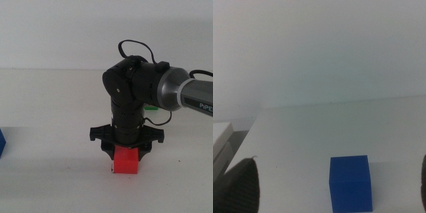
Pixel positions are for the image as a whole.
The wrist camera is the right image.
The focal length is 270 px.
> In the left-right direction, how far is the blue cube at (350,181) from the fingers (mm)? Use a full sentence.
Taken left-right from the claw, the blue cube at (350,181) is located 18mm right.
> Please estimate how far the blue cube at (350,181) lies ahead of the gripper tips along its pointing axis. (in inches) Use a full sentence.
Moving straight along its axis, the tool tip reaches the level of the blue cube at (350,181) after 6.2in.
